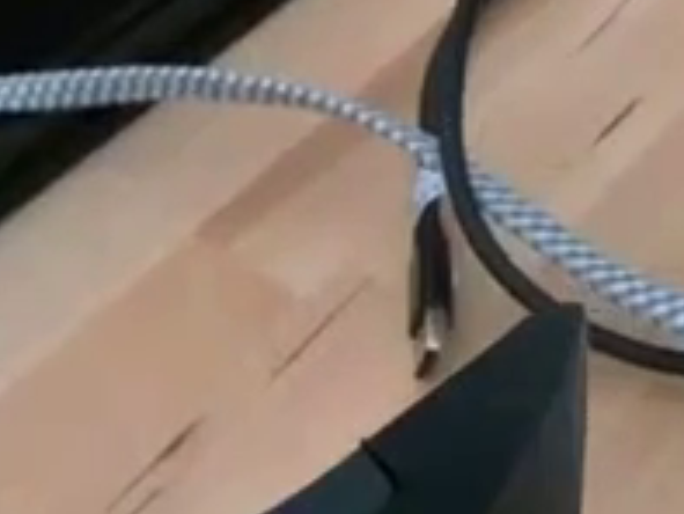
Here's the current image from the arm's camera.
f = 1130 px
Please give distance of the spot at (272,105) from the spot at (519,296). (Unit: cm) 11.5 cm.
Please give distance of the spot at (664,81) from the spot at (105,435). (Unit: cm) 16.6 cm.
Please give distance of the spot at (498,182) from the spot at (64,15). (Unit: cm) 45.0 cm.
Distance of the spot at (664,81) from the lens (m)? 0.299 m.
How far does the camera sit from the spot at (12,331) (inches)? 12.6 in.
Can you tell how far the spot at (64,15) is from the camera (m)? 0.682 m.
